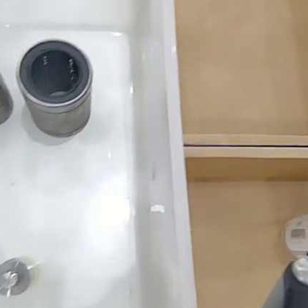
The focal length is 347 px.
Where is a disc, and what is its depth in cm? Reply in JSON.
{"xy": [12, 277], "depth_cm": 22.9}
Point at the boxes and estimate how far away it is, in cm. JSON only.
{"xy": [263, 20], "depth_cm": 34.9}
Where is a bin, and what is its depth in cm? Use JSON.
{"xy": [169, 42], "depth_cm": 22.3}
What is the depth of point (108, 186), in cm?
29.8
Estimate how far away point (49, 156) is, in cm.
29.6
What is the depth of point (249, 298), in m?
0.291
